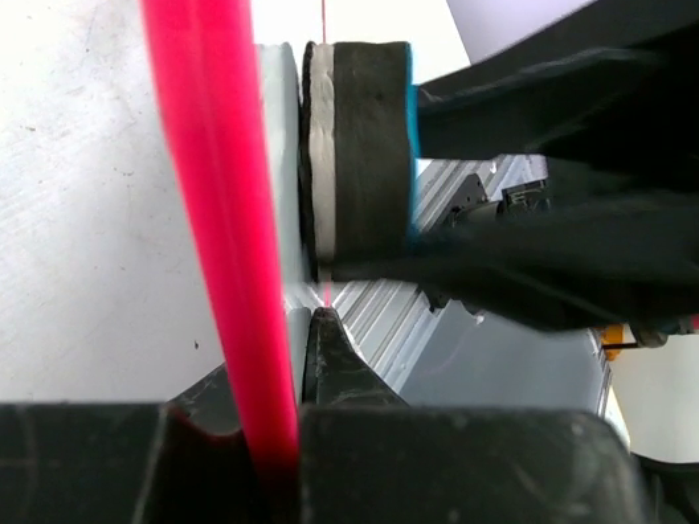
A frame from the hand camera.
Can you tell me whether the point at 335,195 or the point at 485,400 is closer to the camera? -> point at 335,195
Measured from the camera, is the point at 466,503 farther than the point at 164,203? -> No
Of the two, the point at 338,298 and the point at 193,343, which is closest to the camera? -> point at 193,343
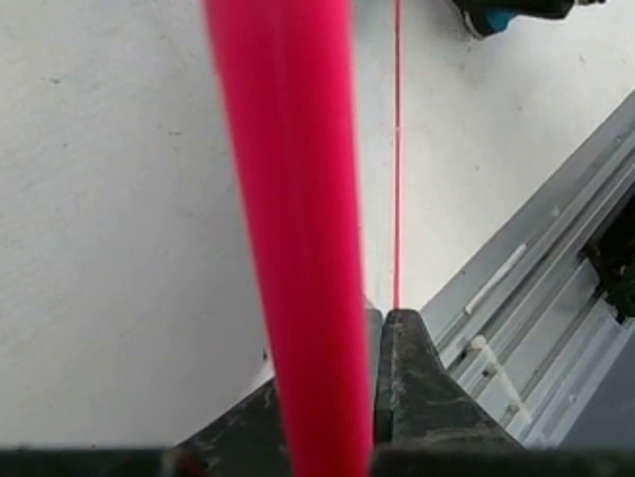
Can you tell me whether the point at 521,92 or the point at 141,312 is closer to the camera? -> point at 141,312
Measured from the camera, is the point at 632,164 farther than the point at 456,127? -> Yes
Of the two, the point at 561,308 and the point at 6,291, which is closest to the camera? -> point at 6,291
